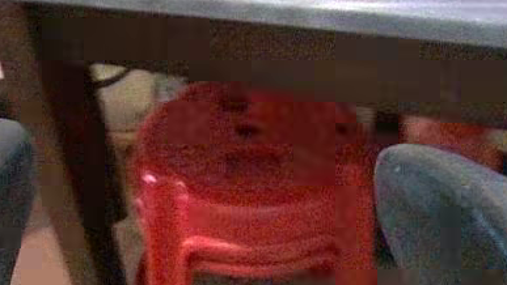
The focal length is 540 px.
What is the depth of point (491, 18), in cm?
30.5
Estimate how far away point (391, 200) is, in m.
0.096
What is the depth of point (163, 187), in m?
0.643
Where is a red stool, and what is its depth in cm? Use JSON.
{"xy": [253, 203], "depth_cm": 59.8}
